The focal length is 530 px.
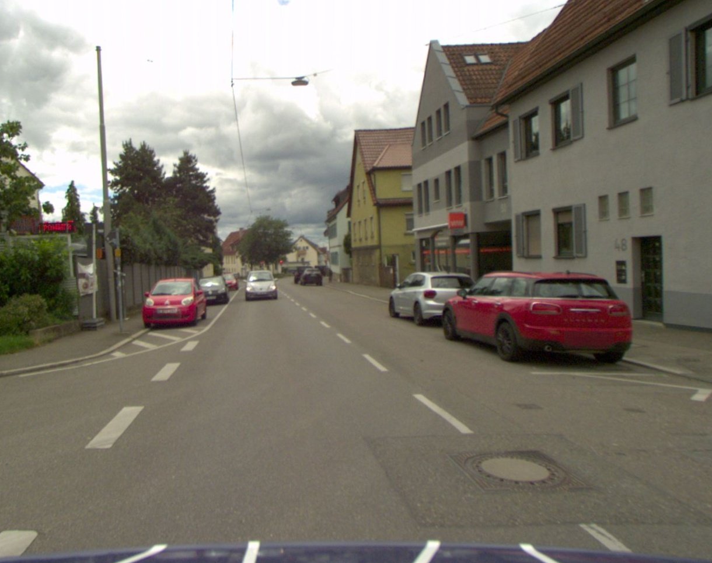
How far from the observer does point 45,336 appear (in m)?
11.5

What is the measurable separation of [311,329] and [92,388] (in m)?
6.81

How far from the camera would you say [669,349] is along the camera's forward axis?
10.9 m

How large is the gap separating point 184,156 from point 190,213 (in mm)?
5516

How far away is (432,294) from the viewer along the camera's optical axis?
14309 millimetres

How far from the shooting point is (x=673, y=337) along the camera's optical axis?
1201cm

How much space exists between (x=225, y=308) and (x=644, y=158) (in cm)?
1628

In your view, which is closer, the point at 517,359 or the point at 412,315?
the point at 517,359

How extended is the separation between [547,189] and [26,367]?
14806 millimetres

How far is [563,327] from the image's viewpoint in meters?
8.55

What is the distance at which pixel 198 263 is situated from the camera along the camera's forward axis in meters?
39.2

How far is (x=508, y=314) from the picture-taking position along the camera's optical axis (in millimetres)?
8991

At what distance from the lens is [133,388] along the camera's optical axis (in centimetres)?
750

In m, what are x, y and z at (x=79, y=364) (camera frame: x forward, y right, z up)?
(9.57, -5.45, -1.62)

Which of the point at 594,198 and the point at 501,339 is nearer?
the point at 501,339

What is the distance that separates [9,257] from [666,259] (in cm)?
1591

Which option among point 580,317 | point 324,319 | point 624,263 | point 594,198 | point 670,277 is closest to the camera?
point 580,317

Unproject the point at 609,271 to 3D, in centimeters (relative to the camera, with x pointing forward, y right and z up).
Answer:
(1462, 600, 25)

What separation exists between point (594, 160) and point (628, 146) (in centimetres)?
123

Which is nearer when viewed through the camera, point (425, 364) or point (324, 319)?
point (425, 364)

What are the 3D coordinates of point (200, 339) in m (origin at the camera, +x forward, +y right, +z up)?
(12.84, -3.99, -1.47)

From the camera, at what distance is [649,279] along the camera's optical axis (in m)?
13.7

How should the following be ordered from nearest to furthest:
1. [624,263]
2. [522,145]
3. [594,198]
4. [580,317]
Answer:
[580,317]
[624,263]
[594,198]
[522,145]
